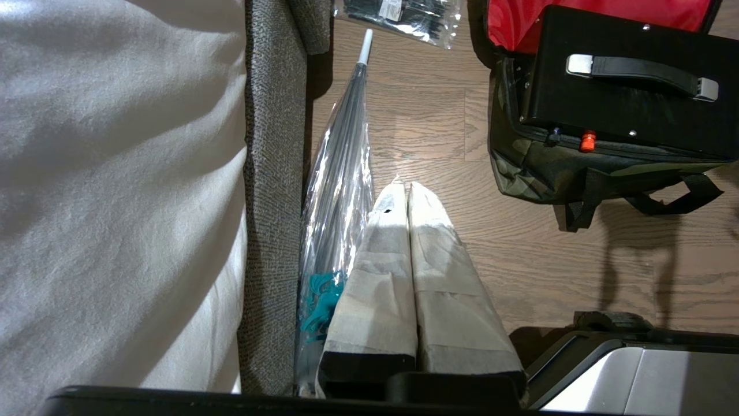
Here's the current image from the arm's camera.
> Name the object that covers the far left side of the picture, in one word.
Fabric
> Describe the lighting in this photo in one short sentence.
The light is uneven, with bright patches on the pale surfaces and dark shadows on the floor.
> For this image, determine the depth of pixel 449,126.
Pixel 449,126 sits about 648 mm away.
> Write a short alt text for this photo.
A gripper with pale, fabric-like fingers points down at a wooden floor, with white fabric on the left and a black case in a bag on the right.
